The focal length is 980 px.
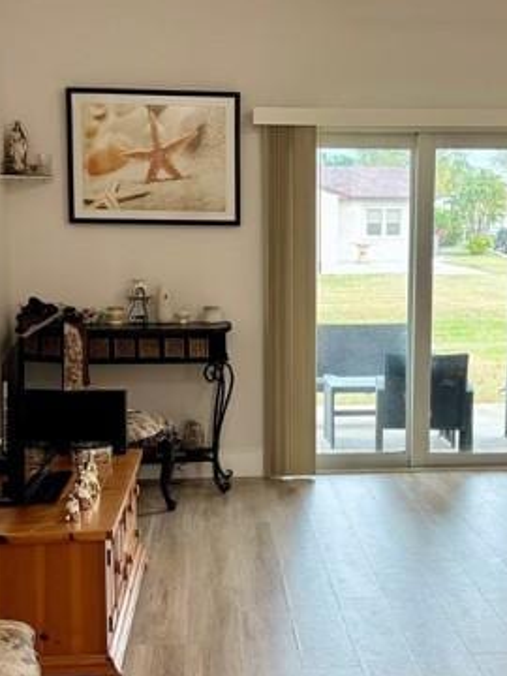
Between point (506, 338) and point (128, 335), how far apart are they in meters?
2.25

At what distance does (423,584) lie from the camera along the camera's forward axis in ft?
13.3

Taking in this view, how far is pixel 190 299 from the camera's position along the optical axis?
5671 millimetres

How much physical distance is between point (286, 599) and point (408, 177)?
110 inches

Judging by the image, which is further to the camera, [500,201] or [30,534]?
[500,201]

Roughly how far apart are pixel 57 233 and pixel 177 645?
280cm

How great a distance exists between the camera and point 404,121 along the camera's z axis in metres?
5.54

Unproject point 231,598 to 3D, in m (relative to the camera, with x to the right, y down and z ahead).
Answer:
(-0.08, 1.04, 3.94)

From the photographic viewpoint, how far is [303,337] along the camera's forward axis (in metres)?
5.64

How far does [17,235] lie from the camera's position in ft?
18.3

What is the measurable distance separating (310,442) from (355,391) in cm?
43

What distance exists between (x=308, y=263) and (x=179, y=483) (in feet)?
4.78

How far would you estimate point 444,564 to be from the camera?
429cm

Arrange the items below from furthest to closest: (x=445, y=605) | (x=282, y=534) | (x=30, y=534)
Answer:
(x=282, y=534), (x=445, y=605), (x=30, y=534)

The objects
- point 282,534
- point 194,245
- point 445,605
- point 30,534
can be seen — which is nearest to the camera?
point 30,534

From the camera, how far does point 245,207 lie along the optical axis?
5.62 meters

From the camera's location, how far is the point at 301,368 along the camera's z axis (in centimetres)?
565

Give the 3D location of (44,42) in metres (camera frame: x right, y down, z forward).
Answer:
(-1.13, -1.61, 5.49)

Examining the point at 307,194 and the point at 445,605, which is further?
the point at 307,194

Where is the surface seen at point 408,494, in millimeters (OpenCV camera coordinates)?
(864, 873, 5390)

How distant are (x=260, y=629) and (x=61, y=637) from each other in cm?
79

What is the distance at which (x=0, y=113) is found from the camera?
5.42 m

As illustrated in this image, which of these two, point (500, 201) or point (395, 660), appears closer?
point (395, 660)
